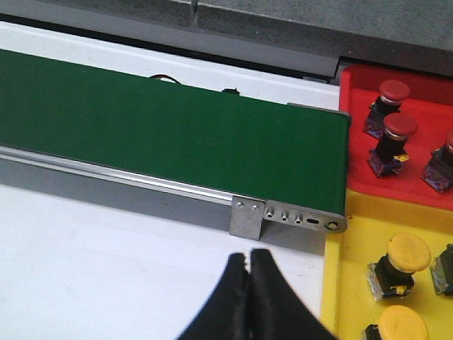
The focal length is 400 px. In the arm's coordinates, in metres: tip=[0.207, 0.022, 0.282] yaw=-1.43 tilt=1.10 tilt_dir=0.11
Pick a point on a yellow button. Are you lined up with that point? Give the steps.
Yellow button: pixel (403, 331)
Where the gripper would land if lowered vertically: below the image
Error right in the image ≈ 0.125 m
Error up in the image ≈ 0.065 m
Image right, in the arm's axes = (cos(yaw), sin(yaw)) = (cos(-1.43), sin(-1.43)) = (0.140, -0.990)
Image up, in the arm's axes = (-sin(yaw), cos(yaw)) = (0.990, 0.140)
Move = error right × image right + error up × image up = 0.125 × (0.140, -0.990) + 0.065 × (0.990, 0.140) = (0.082, -0.115) m
New position = tip + move = (0.207, 0.022) + (0.082, -0.115) = (0.289, -0.093) m
Distance to move = √(0.082² + (-0.115)²) = 0.141 m
Lined up (within 0.02 m)? 0.141 ≥ 0.02, so no
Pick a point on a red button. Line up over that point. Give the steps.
Red button: pixel (393, 90)
Where the gripper would land if lowered vertically: below the image
Error right in the image ≈ 0.190 m
Error up in the image ≈ 0.362 m
Image right, in the arm's axes = (cos(yaw), sin(yaw)) = (cos(-1.43), sin(-1.43)) = (0.140, -0.990)
Image up, in the arm's axes = (-sin(yaw), cos(yaw)) = (0.990, 0.140)
Move = error right × image right + error up × image up = 0.190 × (0.140, -0.990) + 0.362 × (0.990, 0.140) = (0.385, -0.137) m
New position = tip + move = (0.207, 0.022) + (0.385, -0.137) = (0.592, -0.115) m
Distance to move = √(0.385² + (-0.137)²) = 0.409 m
Lined up to begin with (within 0.02 m)? 0.409 ≥ 0.02, so no
